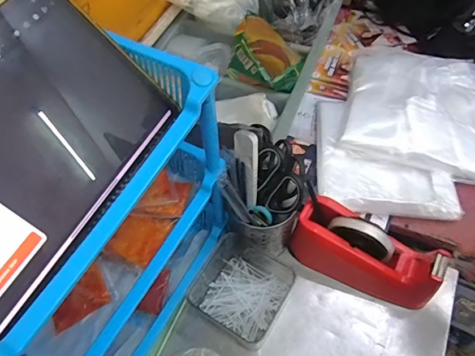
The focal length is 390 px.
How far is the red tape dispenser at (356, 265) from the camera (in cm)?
54.6
